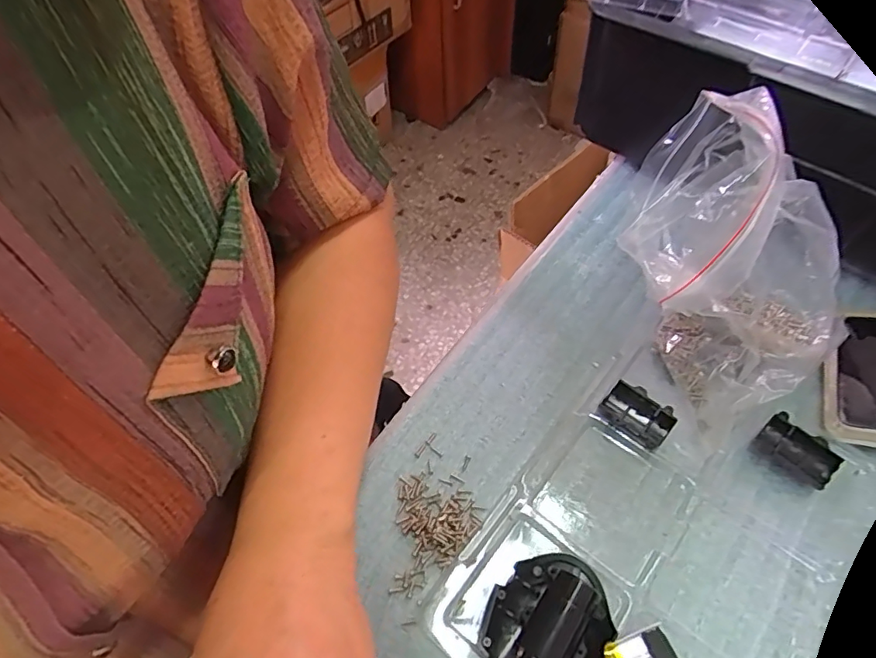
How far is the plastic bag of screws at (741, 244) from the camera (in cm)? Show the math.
Opposite edges: (673, 127), (792, 391)
Actual span: about 15.1 cm
Apparent span = sqrt((792 - 673)^2 + (391 - 127)^2) = 290 px
Focal length: about 530 px
Distance from the camera = focal length * actual span / apparent span = 530 * 15.1 / 290 = 27.6 cm
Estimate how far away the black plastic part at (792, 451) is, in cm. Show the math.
Opposite edges: (762, 427), (831, 479)
Actual span: about 4.6 cm
Apparent span = sqrt((831 - 762)^2 + (479 - 427)^2) = 86 px
Distance from the camera = focal length * actual span / apparent span = 530 * 4.6 / 86 = 28.3 cm
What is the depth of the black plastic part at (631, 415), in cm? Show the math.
Opposite edges: (606, 395), (668, 434)
Actual span: about 4.1 cm
Apparent span = sqrt((668 - 606)^2 + (434 - 395)^2) = 73 px
Distance from the camera = focal length * actual span / apparent span = 530 * 4.1 / 73 = 29.8 cm
